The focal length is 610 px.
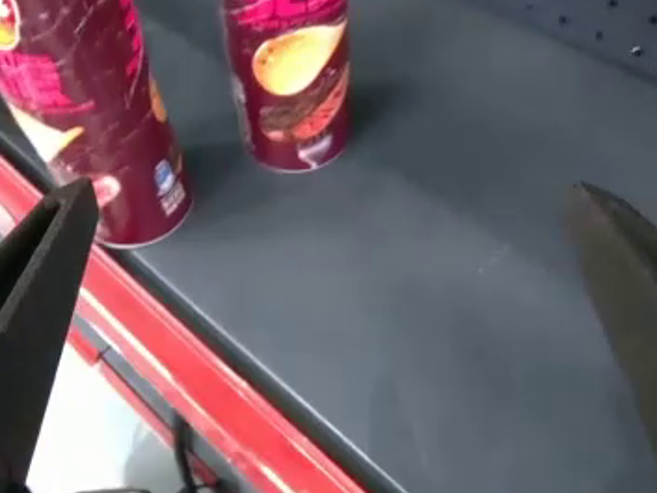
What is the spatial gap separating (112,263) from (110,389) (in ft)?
3.171

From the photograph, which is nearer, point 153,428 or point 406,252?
point 406,252

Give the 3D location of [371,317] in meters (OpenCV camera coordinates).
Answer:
(0.020, 0.034, 0.296)

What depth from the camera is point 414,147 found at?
0.352m

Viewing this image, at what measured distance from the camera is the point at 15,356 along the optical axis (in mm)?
81

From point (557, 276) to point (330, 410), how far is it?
129mm

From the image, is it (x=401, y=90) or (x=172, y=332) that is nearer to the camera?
(x=172, y=332)

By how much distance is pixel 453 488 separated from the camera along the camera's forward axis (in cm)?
25.5

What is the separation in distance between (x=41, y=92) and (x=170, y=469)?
3.367 feet

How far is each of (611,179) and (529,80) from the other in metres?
0.083

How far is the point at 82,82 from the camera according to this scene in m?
0.217

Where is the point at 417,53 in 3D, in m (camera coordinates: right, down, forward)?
(0.057, -0.125, 0.396)

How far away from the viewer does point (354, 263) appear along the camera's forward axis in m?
0.312

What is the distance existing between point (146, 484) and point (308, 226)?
960 mm

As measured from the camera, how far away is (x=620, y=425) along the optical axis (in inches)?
10.59

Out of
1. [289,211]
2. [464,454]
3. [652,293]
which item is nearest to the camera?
[652,293]

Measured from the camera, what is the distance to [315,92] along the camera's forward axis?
0.970ft

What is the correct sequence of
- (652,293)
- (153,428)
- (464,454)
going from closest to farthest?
1. (652,293)
2. (464,454)
3. (153,428)

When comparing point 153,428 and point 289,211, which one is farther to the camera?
point 153,428

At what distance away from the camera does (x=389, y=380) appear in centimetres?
27.9

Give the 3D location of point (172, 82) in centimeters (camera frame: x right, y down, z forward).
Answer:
(-10.3, -10.7, 38.9)

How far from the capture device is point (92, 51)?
0.209 m

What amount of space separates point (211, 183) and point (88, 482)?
996 millimetres
